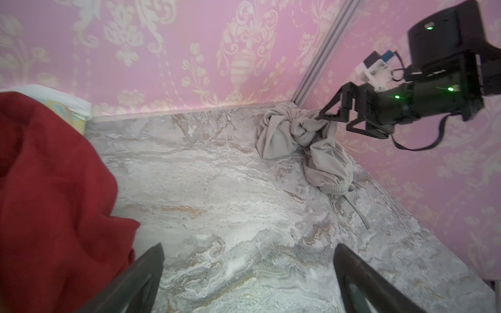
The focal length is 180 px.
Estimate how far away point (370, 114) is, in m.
0.314
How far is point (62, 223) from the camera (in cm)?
15.1
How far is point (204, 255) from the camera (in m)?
0.259
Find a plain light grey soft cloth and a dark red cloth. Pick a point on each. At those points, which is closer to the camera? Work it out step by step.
Plain light grey soft cloth: at (289, 129), depth ≈ 45.2 cm
Dark red cloth: at (66, 247), depth ≈ 14.8 cm
Depths: 14.8 < 45.2
Closer to the camera: dark red cloth
